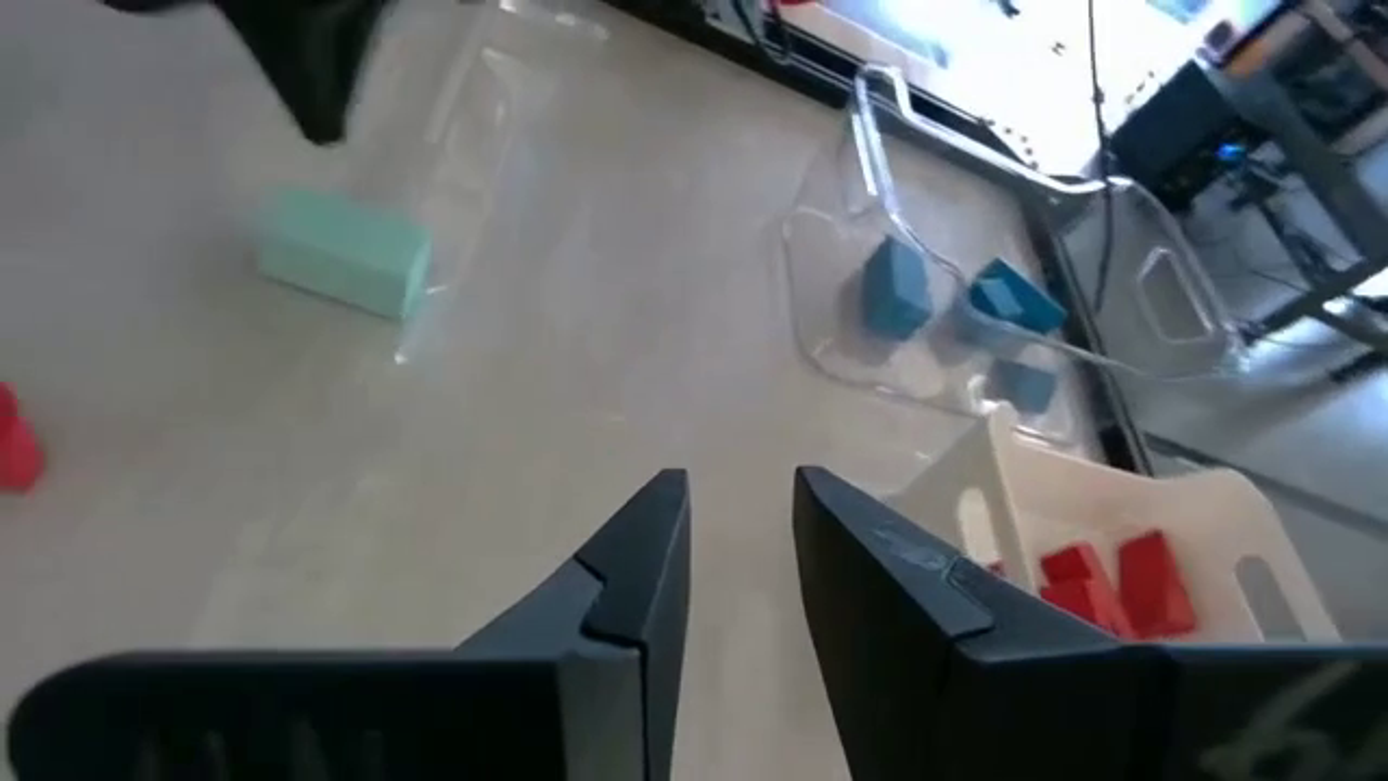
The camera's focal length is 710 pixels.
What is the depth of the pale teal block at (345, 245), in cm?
29.9
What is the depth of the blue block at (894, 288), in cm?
44.8
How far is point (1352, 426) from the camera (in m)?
2.697
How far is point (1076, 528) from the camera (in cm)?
40.8
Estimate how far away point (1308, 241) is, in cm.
295.5
